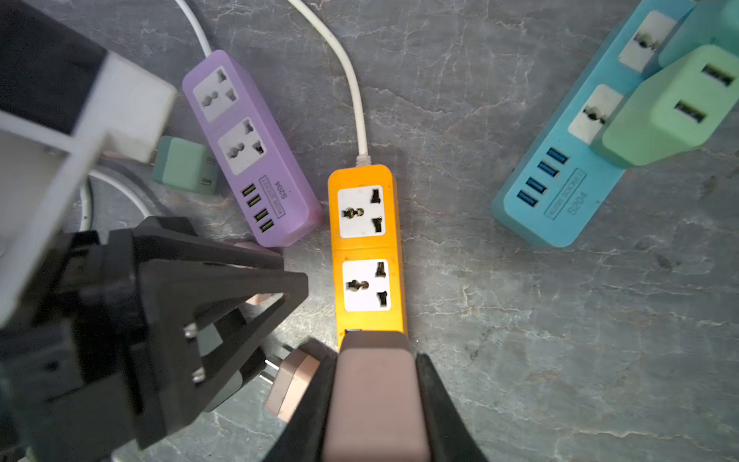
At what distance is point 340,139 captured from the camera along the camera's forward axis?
0.743 feet

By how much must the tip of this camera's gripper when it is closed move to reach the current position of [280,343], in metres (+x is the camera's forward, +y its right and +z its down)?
(0.137, -0.082, 0.050)

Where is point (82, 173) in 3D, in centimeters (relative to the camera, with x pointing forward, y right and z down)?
(8.8, -9.8, -1.5)

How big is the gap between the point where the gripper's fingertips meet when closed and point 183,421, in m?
0.08

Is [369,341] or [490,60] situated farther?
[490,60]

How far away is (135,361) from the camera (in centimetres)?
9.4

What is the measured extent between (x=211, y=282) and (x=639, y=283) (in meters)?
0.27

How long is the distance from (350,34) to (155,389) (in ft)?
0.85

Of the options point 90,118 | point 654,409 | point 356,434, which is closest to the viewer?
point 356,434

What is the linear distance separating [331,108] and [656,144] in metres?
0.21

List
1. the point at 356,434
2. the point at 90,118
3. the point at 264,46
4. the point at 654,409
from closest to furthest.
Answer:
1. the point at 356,434
2. the point at 90,118
3. the point at 654,409
4. the point at 264,46

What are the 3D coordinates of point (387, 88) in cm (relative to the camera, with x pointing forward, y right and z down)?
(22.0, 1.2, -10.6)

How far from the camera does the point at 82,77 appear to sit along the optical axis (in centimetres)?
8.4

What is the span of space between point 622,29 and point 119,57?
0.859 feet

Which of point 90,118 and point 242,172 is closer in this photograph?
point 90,118

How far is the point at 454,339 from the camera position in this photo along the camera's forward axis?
0.668 feet

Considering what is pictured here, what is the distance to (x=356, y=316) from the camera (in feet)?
0.62

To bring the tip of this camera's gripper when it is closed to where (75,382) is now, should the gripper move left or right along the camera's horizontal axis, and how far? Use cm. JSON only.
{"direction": "left", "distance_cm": 8.6}

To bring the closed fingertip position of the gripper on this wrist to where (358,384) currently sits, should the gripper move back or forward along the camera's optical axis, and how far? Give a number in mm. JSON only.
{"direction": "back", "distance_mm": 20}

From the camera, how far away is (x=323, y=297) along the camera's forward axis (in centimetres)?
22.5

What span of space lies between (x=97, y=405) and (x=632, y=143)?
9.70 inches

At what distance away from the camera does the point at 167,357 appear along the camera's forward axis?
100 millimetres

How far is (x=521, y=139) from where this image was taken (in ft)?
0.66

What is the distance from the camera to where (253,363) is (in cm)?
21.9

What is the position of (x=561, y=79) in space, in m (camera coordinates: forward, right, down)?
(0.196, 0.142, -0.101)

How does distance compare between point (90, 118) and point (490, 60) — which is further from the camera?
point (490, 60)

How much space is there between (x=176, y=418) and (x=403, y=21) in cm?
28.1
